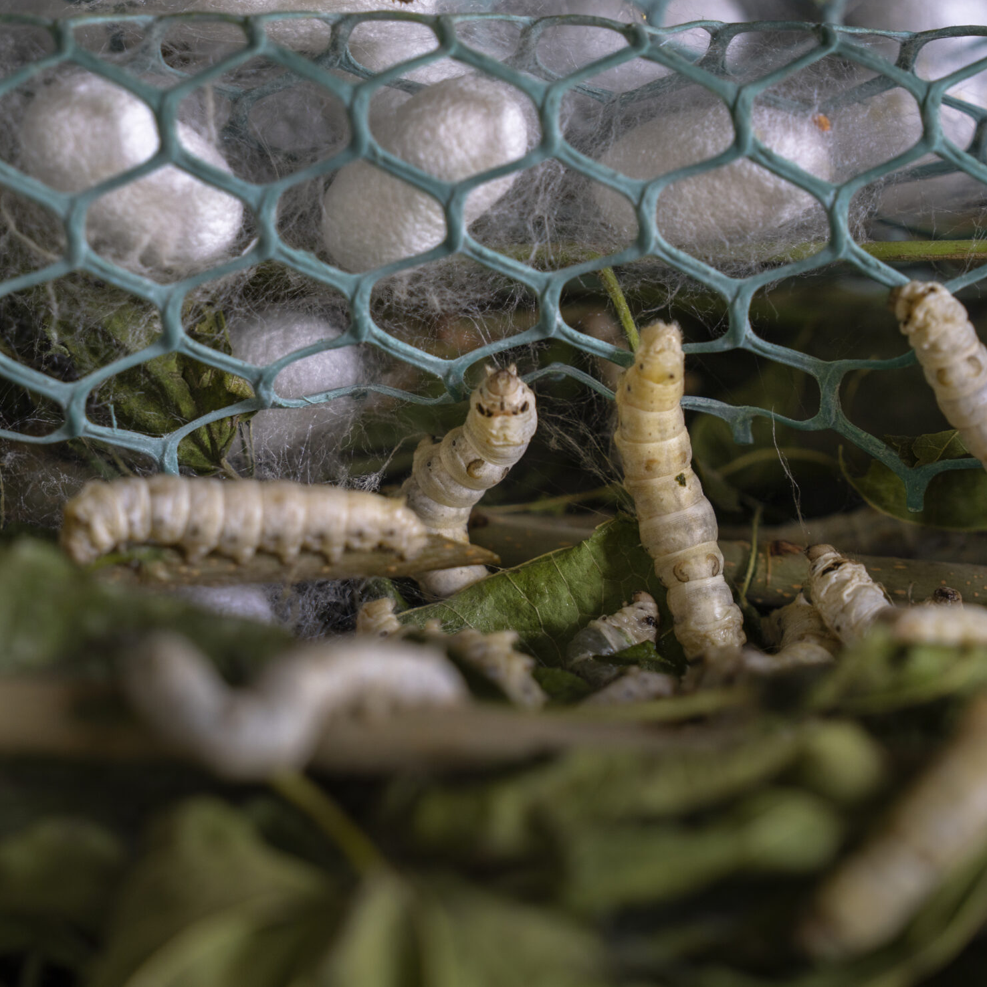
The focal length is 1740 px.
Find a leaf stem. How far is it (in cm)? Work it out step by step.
Location: (329, 820)
Endpoints: (277, 774), (382, 868)
Size in the image = √((382 - 277)² + (868 - 774)²) = 141 px
Physical size ≈ 1.8 cm
Depth = focal length × physical size / size in the image = 1740 × 1.8 / 141 = 22.2 cm
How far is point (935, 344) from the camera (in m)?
0.317
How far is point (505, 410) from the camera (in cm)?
32.5
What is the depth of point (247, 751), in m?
0.209
